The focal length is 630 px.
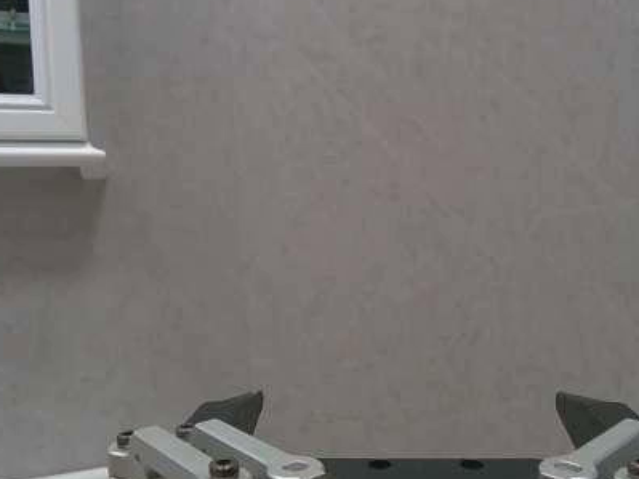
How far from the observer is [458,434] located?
36.40 inches

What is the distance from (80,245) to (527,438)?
714 millimetres

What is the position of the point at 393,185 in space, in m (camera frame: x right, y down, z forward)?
(0.110, -0.080, 0.919)

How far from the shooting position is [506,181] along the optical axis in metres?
0.98

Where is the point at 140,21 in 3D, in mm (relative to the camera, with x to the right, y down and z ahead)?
(-228, -279, 832)

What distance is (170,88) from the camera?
2.746 ft

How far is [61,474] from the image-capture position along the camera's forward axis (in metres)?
0.76

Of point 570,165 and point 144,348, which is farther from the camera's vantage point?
point 570,165

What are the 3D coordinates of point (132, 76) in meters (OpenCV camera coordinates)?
(-0.236, -0.207, 0.824)

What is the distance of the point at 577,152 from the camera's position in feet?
3.35

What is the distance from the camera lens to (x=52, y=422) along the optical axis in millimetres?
770

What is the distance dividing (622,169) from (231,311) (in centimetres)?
71.0

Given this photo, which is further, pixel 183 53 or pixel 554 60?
pixel 554 60

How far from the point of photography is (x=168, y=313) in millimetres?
817

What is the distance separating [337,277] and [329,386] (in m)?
0.15

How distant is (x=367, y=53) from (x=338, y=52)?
0.145 ft

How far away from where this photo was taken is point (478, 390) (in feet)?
3.08

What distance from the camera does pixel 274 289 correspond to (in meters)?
0.86

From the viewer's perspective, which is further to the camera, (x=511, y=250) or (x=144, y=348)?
(x=511, y=250)

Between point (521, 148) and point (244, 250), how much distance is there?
476 millimetres

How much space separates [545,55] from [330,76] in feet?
1.25
